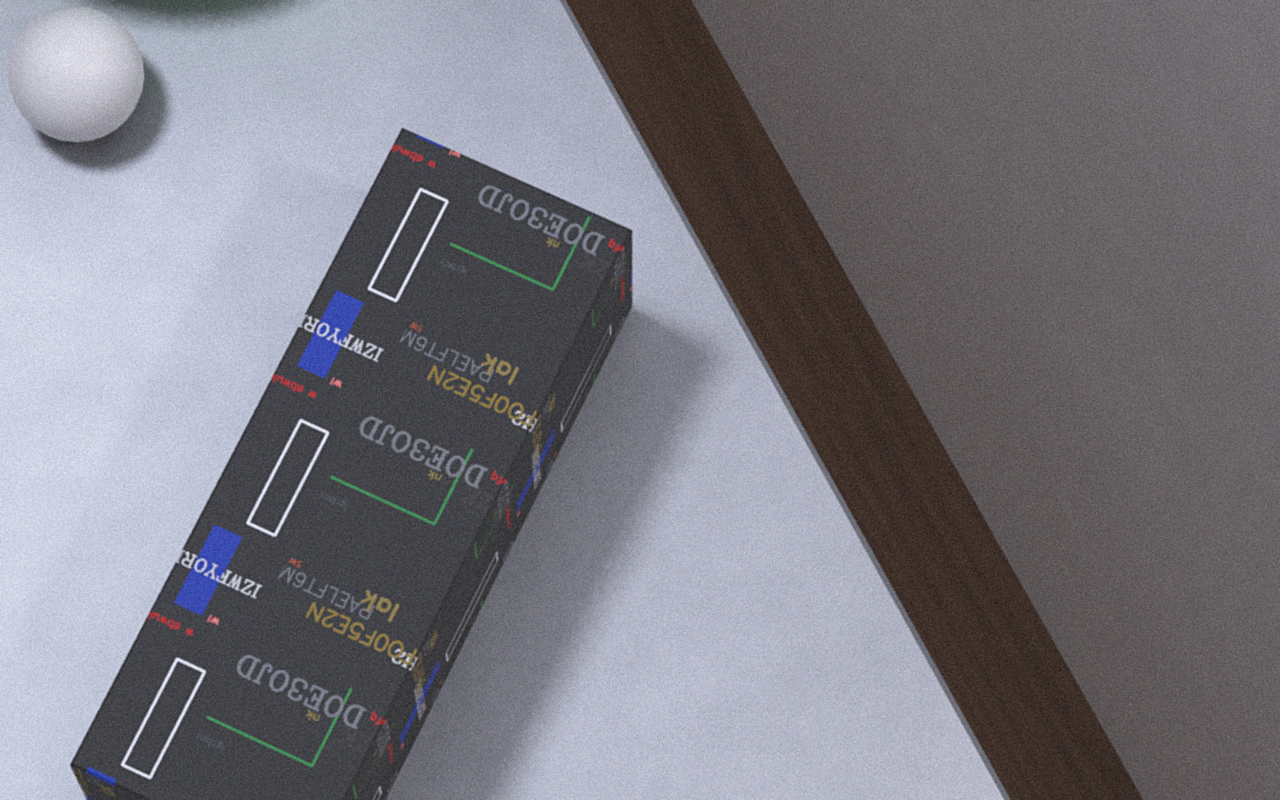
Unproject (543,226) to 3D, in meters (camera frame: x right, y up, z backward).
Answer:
(-0.027, 0.049, -1.345)

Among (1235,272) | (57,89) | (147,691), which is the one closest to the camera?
(147,691)

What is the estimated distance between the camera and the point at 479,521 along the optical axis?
1319 mm

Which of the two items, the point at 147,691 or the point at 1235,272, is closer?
the point at 147,691

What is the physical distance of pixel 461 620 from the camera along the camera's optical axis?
1354 mm

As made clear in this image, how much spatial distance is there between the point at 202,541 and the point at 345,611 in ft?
0.15

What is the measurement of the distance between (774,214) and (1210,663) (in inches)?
17.60

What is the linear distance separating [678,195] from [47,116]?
3.447ft

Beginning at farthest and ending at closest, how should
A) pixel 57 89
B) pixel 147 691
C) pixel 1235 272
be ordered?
pixel 1235 272
pixel 57 89
pixel 147 691

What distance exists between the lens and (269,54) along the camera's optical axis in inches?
56.45

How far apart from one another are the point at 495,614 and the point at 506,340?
0.299 ft

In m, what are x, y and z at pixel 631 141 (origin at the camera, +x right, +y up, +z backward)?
(-0.003, 0.077, -1.426)

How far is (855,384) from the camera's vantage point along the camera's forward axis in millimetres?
2399

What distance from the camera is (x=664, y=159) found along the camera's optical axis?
243.6cm

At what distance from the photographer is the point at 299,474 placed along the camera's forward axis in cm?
132.3

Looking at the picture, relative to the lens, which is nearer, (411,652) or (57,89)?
(411,652)

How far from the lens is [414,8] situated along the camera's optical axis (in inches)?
56.63

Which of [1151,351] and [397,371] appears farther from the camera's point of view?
[1151,351]

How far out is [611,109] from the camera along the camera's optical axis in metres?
1.43

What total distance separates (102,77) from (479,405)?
16.1 cm

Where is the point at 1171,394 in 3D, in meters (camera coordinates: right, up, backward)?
(0.214, 0.002, -1.924)

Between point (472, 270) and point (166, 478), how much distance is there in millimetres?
120

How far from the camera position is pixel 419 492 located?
4.334ft
